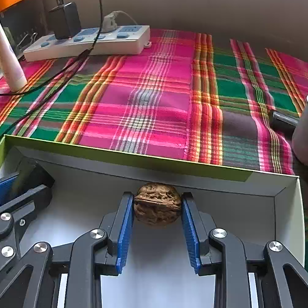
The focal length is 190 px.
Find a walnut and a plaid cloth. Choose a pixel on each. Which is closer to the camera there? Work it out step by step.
Walnut: pixel (157, 204), depth ≈ 10.5 cm
Plaid cloth: pixel (156, 98), depth ≈ 19.6 cm
Comparison: 10.5 < 19.6
Closer: walnut
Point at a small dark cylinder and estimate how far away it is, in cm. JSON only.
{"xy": [283, 121], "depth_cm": 16.7}
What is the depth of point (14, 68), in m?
0.207
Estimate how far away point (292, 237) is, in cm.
8.8
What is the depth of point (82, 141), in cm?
16.7
